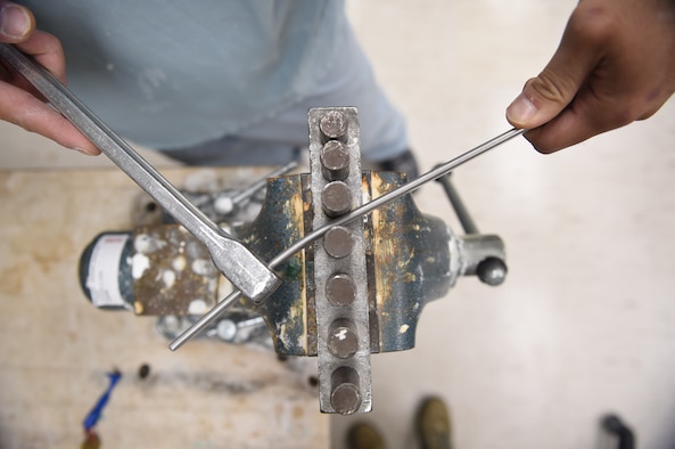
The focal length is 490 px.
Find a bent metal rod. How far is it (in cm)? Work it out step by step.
Position in the image: (343, 220)
Opposite edges: (169, 347), (513, 128)
Size in pixels = sqrt((513 - 169)**2 + (347 - 128)**2) = 408 px
Physical size ~ 31.0 cm
Depth = focal length * physical size / size in pixels = 490 * 31.0 / 408 = 37.2 cm
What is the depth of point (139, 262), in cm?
50.5
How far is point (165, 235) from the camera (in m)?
0.511
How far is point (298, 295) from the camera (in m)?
0.406
